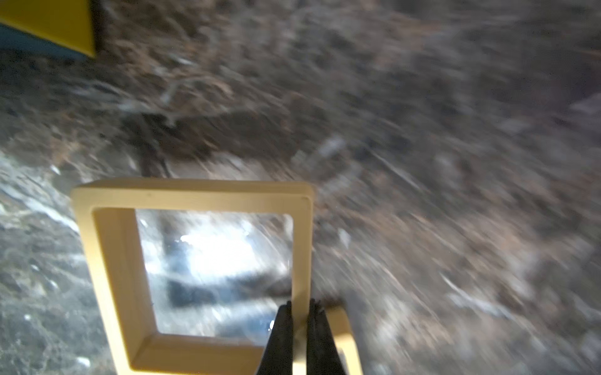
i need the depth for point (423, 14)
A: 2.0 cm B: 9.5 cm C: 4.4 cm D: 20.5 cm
B: 9.5 cm

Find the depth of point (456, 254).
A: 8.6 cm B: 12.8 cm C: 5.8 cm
B: 12.8 cm

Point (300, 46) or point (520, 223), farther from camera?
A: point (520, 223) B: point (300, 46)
A: point (520, 223)

